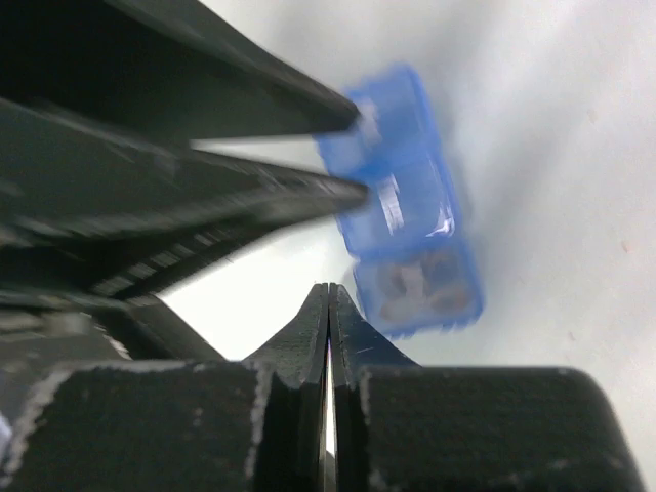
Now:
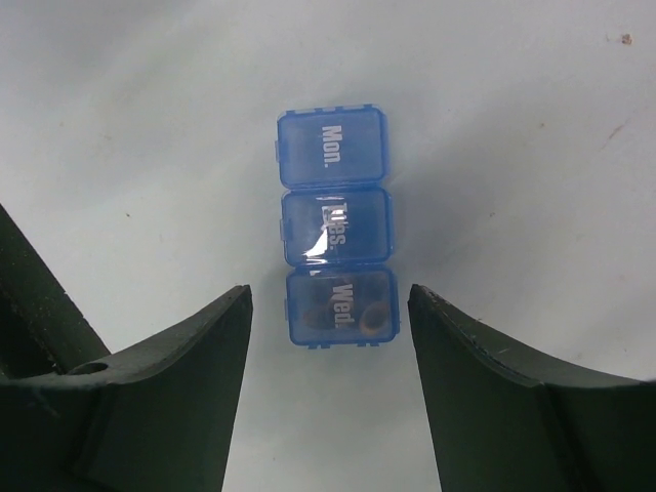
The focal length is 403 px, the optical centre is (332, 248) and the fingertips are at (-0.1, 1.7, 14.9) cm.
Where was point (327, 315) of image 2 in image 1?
[401, 300]
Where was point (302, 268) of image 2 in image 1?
[363, 257]
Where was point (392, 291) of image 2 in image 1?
[467, 264]
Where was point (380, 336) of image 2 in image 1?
[466, 312]
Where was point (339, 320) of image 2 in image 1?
[416, 302]
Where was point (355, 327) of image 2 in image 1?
[434, 307]
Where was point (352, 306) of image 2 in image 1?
[425, 286]
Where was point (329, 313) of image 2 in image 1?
[403, 297]
